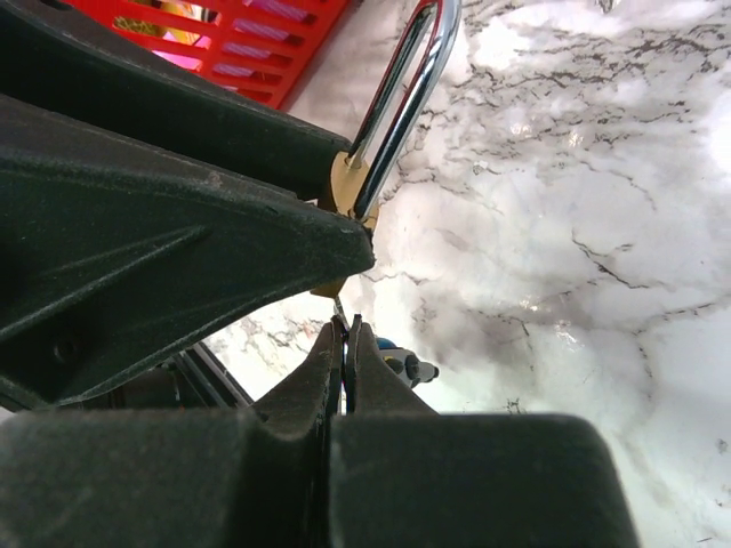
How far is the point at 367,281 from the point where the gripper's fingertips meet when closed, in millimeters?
100

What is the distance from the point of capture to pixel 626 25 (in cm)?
14.1

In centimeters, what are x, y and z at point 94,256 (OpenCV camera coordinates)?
(-5.4, -0.4, 8.7)

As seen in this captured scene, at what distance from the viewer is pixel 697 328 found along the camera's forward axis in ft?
0.436

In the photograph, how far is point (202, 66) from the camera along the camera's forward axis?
228mm

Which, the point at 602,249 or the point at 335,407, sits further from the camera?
the point at 602,249

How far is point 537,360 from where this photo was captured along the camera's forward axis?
17.3 cm

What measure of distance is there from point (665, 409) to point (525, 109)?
115mm

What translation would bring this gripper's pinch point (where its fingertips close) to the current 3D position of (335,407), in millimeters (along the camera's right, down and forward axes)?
(0, 5, -64)

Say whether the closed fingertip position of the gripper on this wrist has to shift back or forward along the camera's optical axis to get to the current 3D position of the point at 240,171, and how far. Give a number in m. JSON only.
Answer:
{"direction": "back", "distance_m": 0.034}

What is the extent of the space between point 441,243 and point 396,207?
34 millimetres

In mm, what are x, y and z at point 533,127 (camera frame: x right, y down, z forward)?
(62, -56, 168)

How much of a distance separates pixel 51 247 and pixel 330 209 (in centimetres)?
5.7

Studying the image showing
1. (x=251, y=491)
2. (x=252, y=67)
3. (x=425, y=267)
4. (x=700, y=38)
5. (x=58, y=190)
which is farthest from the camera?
(x=252, y=67)

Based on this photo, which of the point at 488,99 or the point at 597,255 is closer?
the point at 597,255

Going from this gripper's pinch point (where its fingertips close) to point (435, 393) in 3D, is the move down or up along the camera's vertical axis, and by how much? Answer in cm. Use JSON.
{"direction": "down", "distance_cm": 3.6}

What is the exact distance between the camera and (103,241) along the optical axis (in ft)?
0.281

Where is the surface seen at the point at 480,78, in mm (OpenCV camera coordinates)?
(46, -82, 183)

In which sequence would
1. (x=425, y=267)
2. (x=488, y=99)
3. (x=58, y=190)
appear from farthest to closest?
(x=425, y=267) → (x=488, y=99) → (x=58, y=190)

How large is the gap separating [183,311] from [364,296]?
5.98 inches

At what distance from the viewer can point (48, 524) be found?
1.17 inches

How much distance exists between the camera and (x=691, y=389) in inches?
5.32

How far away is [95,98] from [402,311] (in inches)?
6.38

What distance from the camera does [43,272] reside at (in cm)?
8.7

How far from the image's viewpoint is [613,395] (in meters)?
0.153

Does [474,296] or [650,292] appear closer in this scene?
[650,292]

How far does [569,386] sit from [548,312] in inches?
1.10
